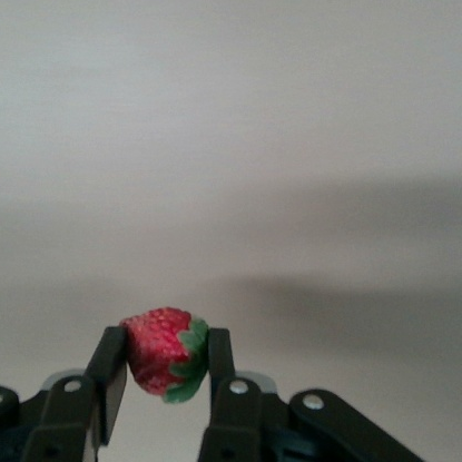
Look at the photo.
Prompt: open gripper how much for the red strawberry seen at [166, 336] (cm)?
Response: 2.7

